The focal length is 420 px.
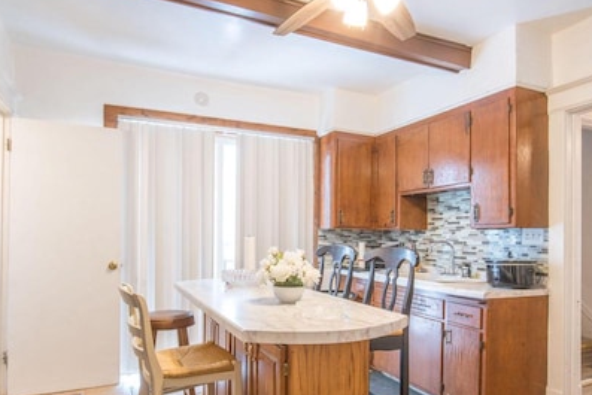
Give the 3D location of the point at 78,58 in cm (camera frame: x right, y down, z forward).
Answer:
(-180, -114, 363)

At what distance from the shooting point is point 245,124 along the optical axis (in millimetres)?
4184

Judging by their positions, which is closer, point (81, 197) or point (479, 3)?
point (479, 3)

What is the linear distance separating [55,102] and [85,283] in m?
1.51

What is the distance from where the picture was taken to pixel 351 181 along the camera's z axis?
14.2ft

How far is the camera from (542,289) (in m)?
2.85

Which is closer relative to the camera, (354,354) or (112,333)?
(354,354)

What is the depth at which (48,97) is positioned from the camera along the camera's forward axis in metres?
3.53

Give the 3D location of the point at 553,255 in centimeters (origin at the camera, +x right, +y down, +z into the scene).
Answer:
(178, 41, 284)

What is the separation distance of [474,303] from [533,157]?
3.63 feet

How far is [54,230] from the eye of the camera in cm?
330

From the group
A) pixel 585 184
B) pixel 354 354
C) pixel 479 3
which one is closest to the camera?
pixel 354 354

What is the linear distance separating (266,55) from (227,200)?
1366 millimetres

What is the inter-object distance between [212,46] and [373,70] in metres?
1.41

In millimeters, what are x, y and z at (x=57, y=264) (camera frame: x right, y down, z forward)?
(-1854, 533, 3278)

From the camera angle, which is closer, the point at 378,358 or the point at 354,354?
the point at 354,354

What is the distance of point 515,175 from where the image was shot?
288 centimetres

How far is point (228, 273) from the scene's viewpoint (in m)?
2.71

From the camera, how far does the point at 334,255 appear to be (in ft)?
9.67

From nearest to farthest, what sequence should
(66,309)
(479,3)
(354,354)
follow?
(354,354), (479,3), (66,309)

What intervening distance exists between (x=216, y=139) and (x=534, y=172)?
8.90 feet

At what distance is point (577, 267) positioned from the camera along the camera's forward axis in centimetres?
280

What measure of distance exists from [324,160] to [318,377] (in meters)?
3.09
